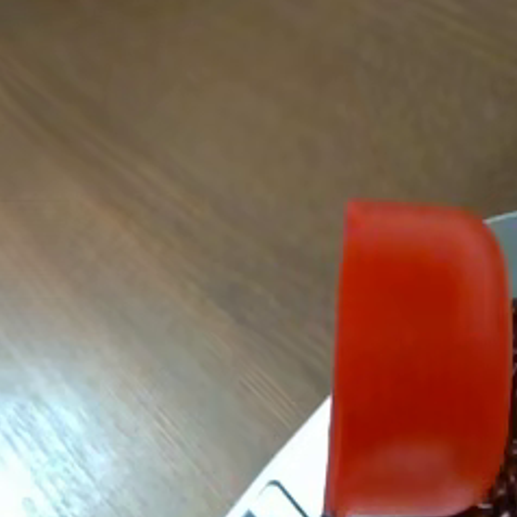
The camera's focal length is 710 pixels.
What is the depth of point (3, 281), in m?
0.427
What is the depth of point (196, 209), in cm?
38.0
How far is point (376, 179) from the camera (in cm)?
33.8
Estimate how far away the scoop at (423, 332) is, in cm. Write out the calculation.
True size ≈ 5.1 cm
Edge pixels: (412, 516), (432, 206)
Size in pixels = √((432 − 412)² + (516 − 206)²) = 311 px
Depth = focal length × true size ÷ size in pixels = 710 × 5.1 ÷ 311 = 11.6 cm
